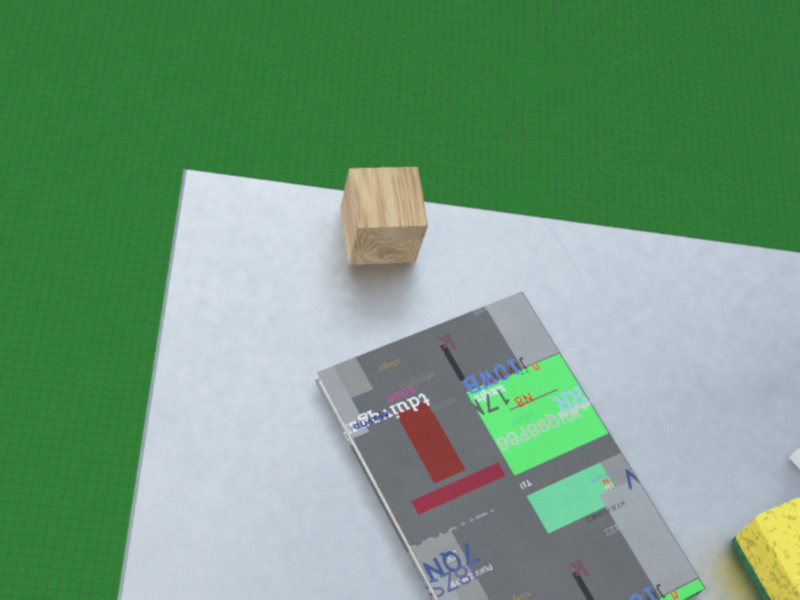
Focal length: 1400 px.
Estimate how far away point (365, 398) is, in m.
0.750
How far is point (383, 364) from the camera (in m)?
0.762
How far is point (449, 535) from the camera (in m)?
0.719
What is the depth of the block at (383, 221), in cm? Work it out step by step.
Actual span ≈ 5.4 cm
Edge pixels: (382, 168), (385, 262)
Apparent span = √((385 − 382)² + (262 − 168)²) = 94 px
Distance from the camera = focal length × actual span / apparent span = 1400 × 5.4 / 94 = 80.4 cm
